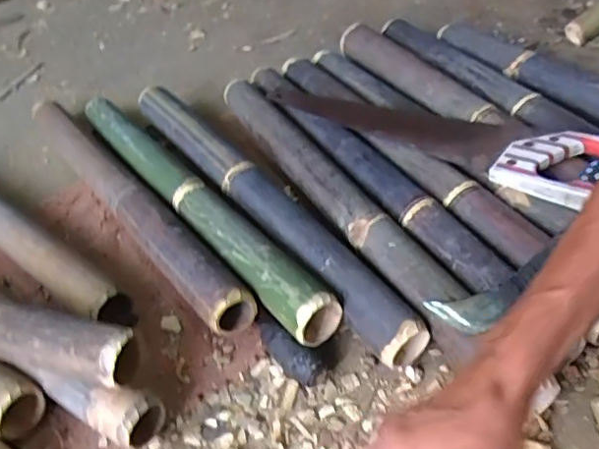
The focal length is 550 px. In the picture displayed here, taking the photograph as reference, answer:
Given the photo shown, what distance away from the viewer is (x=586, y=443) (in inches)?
19.76

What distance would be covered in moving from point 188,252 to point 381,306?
230 mm

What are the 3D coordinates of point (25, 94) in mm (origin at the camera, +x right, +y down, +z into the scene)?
(-575, -272, 1146)

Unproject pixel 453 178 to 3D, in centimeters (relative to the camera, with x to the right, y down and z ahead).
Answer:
(18.6, -5.6, 66.8)

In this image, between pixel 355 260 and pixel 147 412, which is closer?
pixel 147 412

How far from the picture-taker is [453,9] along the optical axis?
1.051 meters

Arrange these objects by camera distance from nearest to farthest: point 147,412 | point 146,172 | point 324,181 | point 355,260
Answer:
point 147,412
point 355,260
point 324,181
point 146,172

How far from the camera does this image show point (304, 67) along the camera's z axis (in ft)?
2.963

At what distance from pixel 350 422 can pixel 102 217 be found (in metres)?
0.455

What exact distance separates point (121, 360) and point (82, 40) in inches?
40.57

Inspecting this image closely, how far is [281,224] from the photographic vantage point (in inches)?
26.11

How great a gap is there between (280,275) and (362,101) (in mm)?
355

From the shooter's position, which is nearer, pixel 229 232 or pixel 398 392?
pixel 398 392

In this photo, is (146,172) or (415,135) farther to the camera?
(146,172)

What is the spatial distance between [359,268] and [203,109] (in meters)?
0.491

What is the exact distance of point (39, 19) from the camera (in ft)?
4.602

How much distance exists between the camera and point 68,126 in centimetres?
91.0

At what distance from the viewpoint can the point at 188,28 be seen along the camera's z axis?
1227mm

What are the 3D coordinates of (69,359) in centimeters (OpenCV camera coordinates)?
(-21.6, 12.6, 51.3)

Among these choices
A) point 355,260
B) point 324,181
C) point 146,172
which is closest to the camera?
point 355,260

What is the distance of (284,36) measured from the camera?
109.9 cm

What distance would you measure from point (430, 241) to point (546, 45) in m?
0.536

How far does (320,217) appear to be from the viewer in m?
0.696
